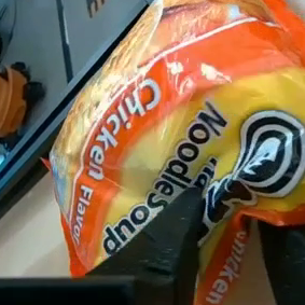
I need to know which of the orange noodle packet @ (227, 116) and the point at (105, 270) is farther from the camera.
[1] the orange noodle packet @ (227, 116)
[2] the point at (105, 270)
[1] the orange noodle packet @ (227, 116)

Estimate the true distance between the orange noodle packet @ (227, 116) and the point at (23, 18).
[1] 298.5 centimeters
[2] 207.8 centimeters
[1] 298.5 centimeters

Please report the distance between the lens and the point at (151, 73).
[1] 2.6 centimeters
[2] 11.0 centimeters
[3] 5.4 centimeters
[2] 11.0 centimeters

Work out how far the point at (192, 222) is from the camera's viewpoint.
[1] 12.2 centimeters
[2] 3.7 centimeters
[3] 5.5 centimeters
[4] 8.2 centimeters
[4] 8.2 centimeters

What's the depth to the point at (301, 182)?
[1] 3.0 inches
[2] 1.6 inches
[1] 3.0 inches

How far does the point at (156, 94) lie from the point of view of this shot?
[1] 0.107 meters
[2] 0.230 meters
[1] 0.107 meters

